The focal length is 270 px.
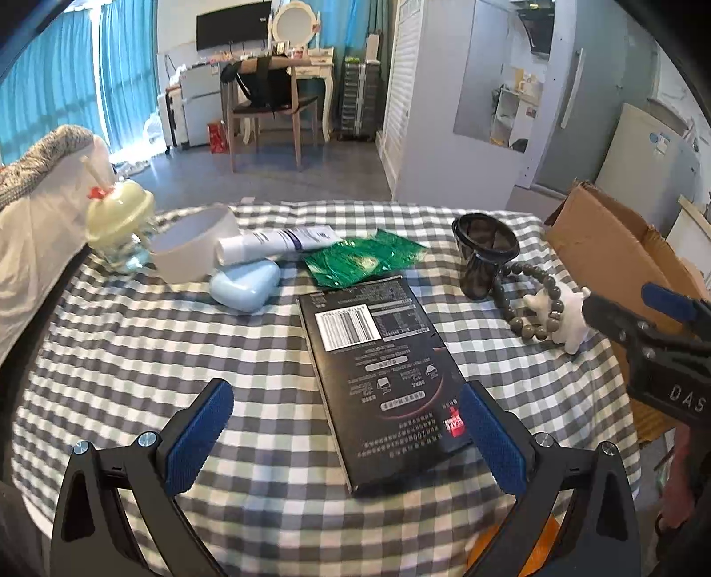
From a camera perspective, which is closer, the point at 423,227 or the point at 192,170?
the point at 423,227

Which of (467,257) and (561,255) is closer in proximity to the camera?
(467,257)

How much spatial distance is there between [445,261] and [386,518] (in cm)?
21.0

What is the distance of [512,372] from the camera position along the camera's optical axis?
0.167 meters

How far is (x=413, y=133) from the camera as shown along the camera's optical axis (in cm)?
97.2

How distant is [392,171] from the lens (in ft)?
4.341

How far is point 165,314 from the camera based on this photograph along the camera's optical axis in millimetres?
184

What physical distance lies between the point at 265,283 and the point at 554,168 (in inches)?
63.69

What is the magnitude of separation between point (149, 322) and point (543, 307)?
0.318 m

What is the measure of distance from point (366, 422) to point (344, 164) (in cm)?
180.0

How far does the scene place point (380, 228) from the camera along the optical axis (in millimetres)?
264

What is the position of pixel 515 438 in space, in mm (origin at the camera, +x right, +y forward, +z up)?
(52, 65, -41)

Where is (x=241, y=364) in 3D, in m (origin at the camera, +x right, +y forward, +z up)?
(-0.067, 0.164, -0.039)

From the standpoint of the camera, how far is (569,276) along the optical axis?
0.220m

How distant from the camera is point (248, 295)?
18.3 centimetres

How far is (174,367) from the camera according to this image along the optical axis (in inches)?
6.19

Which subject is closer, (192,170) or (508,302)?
(508,302)
